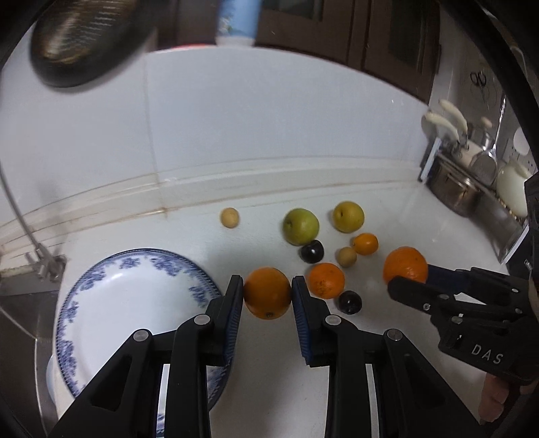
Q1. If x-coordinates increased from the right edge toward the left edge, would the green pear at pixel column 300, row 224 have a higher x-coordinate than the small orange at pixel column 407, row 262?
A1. yes

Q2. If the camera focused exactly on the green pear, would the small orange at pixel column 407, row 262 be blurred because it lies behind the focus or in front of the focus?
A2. in front of the focus

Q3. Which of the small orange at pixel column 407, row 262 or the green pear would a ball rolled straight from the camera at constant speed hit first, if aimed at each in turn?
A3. the small orange

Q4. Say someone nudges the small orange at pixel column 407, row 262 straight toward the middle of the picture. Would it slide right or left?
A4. left

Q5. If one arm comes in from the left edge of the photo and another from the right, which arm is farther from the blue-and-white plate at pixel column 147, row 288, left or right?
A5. right

